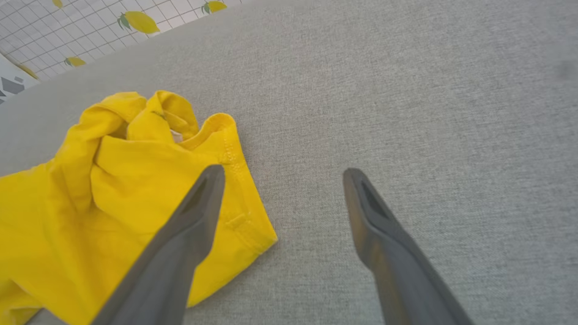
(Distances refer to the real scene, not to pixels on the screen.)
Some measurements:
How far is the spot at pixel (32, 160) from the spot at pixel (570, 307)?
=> approximately 43.7 centimetres
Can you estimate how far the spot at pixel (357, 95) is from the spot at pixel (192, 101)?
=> approximately 14.5 centimetres
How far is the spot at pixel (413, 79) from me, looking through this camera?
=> approximately 19.9 centimetres
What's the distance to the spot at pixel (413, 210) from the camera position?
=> approximately 15.8 centimetres
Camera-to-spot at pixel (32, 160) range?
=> approximately 31.2 centimetres
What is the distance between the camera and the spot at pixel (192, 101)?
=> approximately 26.5 centimetres
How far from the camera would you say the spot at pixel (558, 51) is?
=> approximately 17.8 centimetres
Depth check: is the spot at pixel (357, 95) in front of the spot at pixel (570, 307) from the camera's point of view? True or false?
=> false
